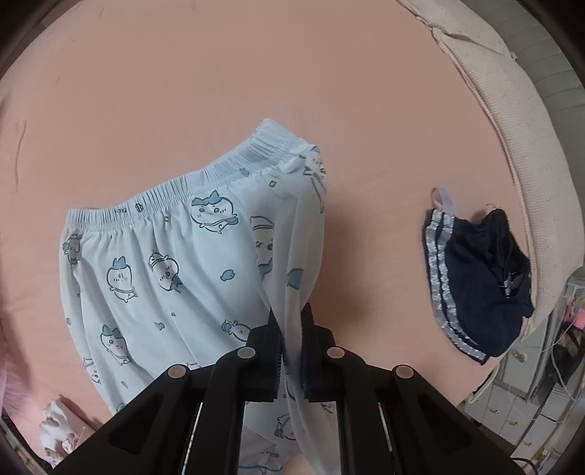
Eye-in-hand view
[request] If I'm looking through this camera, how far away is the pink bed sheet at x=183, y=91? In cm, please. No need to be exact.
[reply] roughly 12 centimetres
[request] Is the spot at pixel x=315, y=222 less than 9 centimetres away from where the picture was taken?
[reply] no
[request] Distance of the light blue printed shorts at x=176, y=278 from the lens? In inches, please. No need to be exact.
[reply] roughly 5 inches
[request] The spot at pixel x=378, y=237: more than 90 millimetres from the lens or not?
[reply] yes
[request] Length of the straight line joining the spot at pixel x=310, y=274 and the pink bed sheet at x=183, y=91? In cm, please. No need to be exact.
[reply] roughly 16 centimetres
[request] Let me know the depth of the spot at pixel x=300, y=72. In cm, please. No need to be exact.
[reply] roughly 15 centimetres
